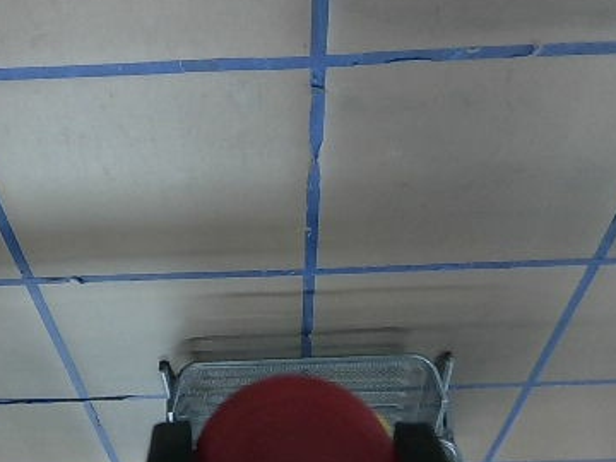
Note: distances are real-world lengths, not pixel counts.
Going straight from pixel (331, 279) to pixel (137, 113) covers 0.25 m.
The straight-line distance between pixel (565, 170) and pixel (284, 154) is 0.20 m.
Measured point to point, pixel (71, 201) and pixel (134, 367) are 0.28 m apart.
